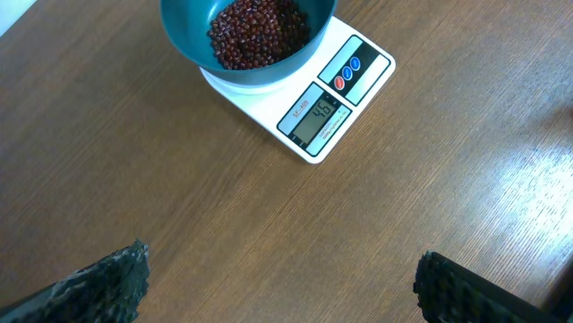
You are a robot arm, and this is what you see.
Where along the depth axis is the spot at <532, 294>, counting from the camera? Reply in plain English.
Answer:
It's about 27.8 centimeters away.
Depth to the scale at <369, 76>, please. Reply in plain English.
Answer:
Depth: 32.5 centimeters.
Does the spot at <280, 293> appear closer to the camera than the spot at <141, 166> in this picture? Write 1 for yes and 0 for no.
Answer:
1
Which would the camera see as farther away: the spot at <70, 24> or the display at <315, 117>? Reply in plain English.
Answer:
the spot at <70, 24>
Tell me the distance from the viewpoint to the spot at <264, 269>. Reply in plain English.
Answer:
Roughly 31.1 centimeters from the viewpoint.
Tell me the distance between the camera and the spot at <62, 212>. Reply in plain English.
Answer:
Depth: 35.4 centimeters.
How much is the distance from the spot at <141, 166> to the spot at <280, 293>? Reply in plain English.
Answer:
Approximately 22.2 centimeters.
